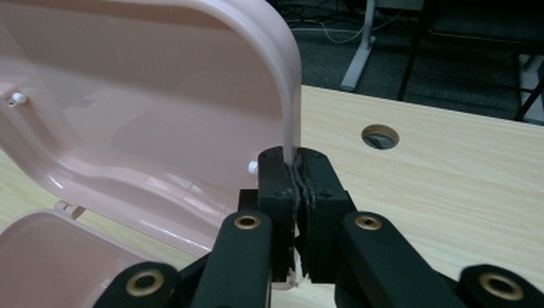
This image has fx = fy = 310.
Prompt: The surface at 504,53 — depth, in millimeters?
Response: about 1571 mm

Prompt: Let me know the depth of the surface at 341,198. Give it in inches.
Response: about 3.0 in

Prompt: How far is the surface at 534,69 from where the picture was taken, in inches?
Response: about 56.1 in

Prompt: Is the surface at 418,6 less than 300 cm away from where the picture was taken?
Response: yes

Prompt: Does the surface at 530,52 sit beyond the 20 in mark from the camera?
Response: yes

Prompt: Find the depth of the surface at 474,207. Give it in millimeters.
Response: about 350 mm

